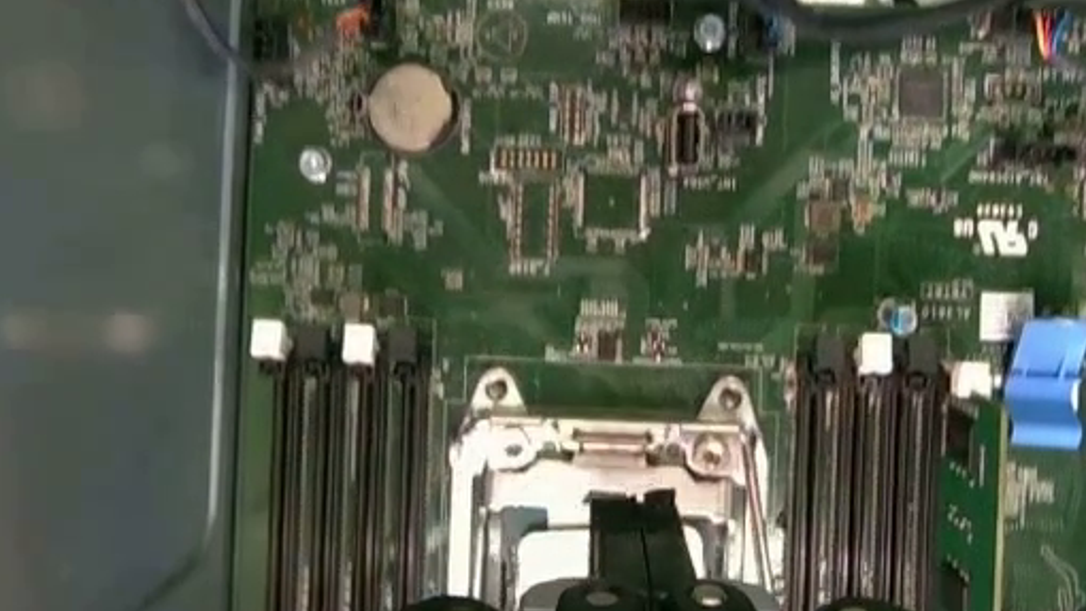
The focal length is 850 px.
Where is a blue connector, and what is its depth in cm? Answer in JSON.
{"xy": [1048, 365], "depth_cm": 19.8}
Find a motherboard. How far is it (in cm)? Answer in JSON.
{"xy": [912, 305], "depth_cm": 20.3}
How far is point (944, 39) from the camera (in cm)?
20.4
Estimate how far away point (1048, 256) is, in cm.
20.3
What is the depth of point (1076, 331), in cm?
19.3
